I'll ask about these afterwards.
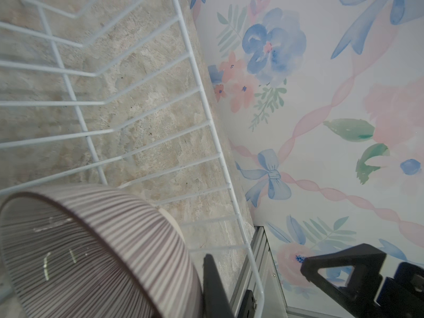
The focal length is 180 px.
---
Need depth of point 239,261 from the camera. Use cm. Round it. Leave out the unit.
39
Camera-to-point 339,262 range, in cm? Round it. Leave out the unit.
18
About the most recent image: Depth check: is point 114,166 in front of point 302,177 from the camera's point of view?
Yes
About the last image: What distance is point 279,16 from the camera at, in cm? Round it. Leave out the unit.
44
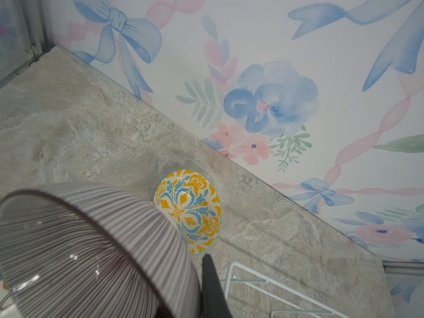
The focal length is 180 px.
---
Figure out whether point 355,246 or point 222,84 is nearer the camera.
point 222,84
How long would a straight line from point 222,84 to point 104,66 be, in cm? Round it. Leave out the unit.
23
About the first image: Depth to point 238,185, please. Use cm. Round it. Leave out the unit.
47
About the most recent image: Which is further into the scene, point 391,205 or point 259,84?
point 391,205
